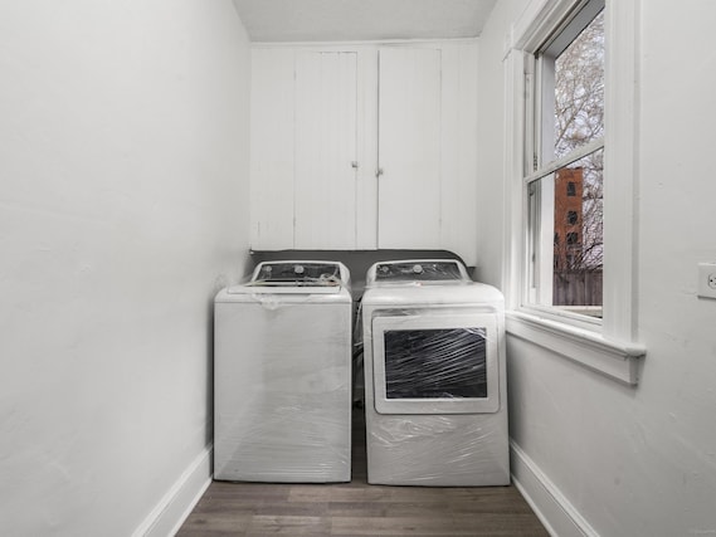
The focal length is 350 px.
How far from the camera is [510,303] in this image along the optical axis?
1.79 metres

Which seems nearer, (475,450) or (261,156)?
(475,450)

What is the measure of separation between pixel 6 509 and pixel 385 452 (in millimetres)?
1312

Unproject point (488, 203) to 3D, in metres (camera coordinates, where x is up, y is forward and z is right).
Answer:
(0.38, 2.08, 0.76)

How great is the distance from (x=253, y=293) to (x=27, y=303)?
97cm

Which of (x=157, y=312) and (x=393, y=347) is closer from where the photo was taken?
(x=157, y=312)

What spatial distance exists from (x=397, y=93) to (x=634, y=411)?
6.79 ft

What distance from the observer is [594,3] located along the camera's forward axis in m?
1.32

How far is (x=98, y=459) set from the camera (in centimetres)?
95

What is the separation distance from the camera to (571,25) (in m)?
1.47

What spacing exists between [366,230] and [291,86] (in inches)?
41.8

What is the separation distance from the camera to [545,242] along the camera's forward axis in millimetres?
1696

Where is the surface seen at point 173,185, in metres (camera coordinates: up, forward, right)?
(0.32, 1.33, -0.70)

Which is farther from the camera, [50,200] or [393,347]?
[393,347]

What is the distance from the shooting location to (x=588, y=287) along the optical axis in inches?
52.4

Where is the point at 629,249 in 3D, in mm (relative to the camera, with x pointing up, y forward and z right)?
(51, 977, 740)

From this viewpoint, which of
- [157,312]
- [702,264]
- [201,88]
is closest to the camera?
[702,264]

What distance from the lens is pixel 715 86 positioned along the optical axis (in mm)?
750

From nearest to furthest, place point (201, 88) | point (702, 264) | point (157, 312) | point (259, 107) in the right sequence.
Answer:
point (702, 264) < point (157, 312) < point (201, 88) < point (259, 107)

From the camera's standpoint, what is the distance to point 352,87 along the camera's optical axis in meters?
2.29

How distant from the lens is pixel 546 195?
1.66 metres

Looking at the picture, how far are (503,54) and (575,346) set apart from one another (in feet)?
4.93

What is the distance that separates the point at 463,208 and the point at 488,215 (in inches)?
9.9
